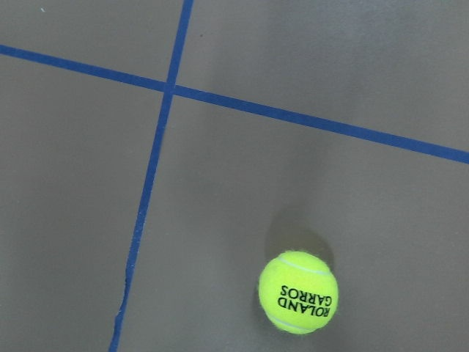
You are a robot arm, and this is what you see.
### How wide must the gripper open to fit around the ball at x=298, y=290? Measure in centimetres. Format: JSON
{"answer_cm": 6.6}

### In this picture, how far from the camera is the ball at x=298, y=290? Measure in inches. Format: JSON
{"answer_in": 10.8}

